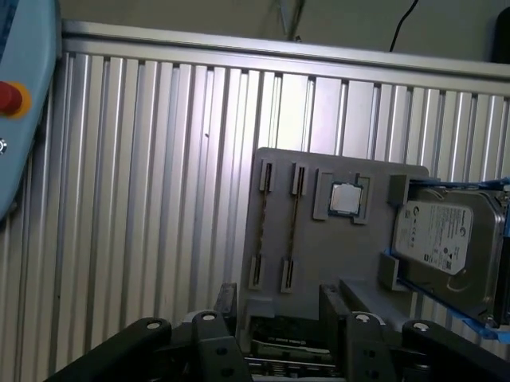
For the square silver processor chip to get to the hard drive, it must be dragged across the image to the right.
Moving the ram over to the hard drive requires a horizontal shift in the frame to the right.
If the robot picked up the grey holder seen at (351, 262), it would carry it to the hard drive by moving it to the right in the frame.
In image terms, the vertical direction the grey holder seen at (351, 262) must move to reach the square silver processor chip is up.
